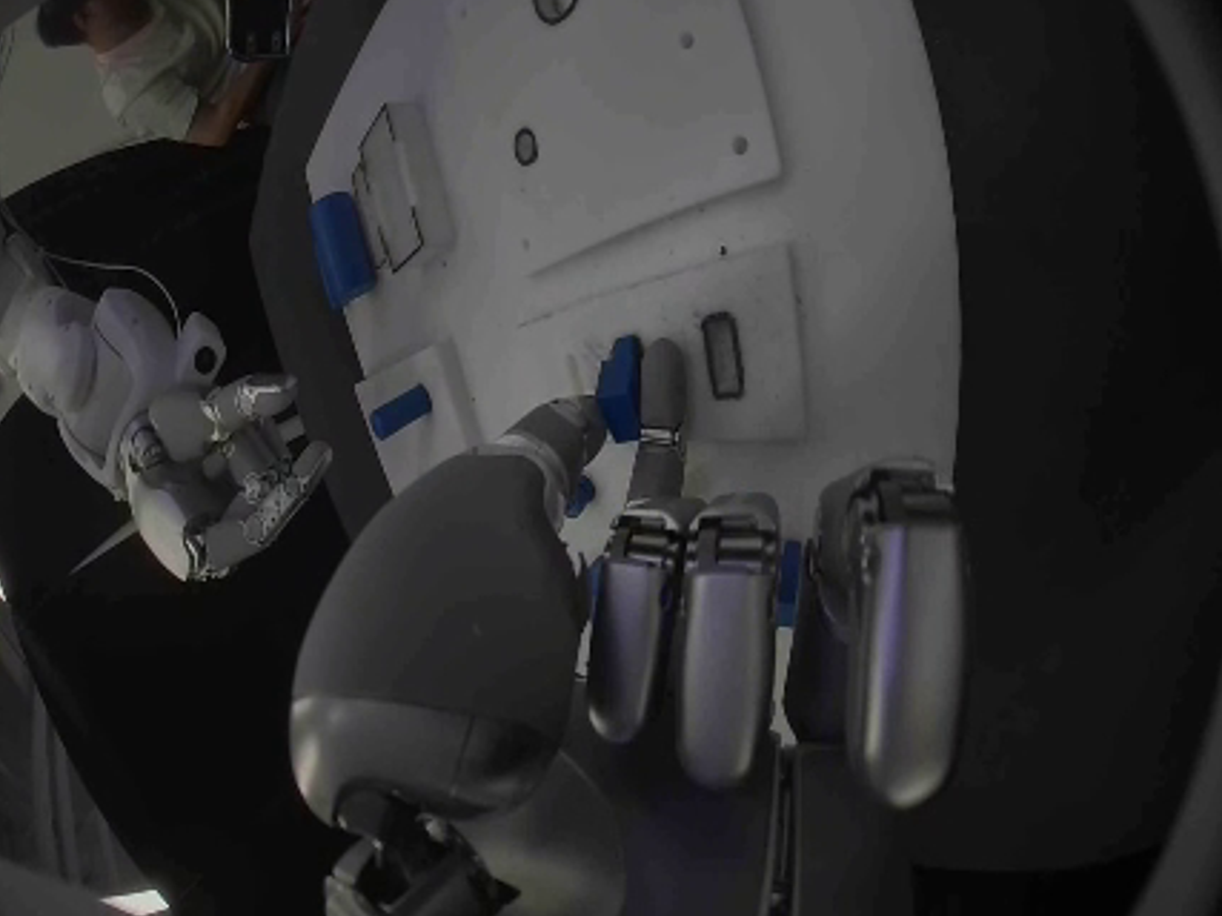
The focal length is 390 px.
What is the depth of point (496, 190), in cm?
14.6
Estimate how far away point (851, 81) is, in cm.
6.8
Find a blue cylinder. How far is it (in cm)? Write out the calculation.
Pixel: (339, 236)
Endpoints: (327, 194), (354, 300)
Size in the image = √((354 − 327)² + (300 − 194)²) = 109 px
Real size ≈ 6.0 cm
Distance from the camera = focal length × real size ÷ size in the image = 390 × 6.0 ÷ 109 = 21.5 cm
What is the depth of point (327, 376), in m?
0.356
